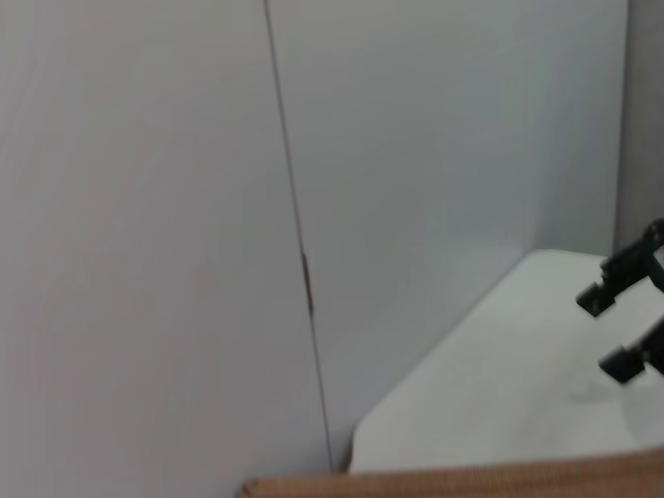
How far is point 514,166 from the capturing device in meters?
0.675

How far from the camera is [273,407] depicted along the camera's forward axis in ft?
1.349

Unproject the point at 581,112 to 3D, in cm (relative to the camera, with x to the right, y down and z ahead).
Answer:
(32.8, -17.9, 81.7)

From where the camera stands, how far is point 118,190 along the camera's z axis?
0.298 m

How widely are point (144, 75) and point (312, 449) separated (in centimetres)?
28.4

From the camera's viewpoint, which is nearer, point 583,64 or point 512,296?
point 512,296

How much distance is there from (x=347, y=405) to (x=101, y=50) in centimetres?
30.9

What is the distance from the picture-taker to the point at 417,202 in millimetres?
523

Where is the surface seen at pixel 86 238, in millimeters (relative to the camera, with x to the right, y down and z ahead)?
(-108, -6, 289)

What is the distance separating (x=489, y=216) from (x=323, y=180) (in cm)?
28.2

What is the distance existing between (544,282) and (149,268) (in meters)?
0.485

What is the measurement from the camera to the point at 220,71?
0.335m

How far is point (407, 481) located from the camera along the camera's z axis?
0.410 metres

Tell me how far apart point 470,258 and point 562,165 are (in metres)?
0.257

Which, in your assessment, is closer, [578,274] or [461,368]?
[461,368]

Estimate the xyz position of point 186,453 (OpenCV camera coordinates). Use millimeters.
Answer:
(-78, 114, 359)

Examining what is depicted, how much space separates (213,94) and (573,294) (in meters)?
0.460

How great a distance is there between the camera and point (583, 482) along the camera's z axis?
15.61 inches

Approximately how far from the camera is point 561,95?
75.4 cm

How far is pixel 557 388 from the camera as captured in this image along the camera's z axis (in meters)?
0.505

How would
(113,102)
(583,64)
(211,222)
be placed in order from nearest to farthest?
1. (113,102)
2. (211,222)
3. (583,64)

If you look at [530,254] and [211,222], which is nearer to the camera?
[211,222]

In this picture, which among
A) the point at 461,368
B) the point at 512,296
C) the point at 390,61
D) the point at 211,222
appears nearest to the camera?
the point at 211,222
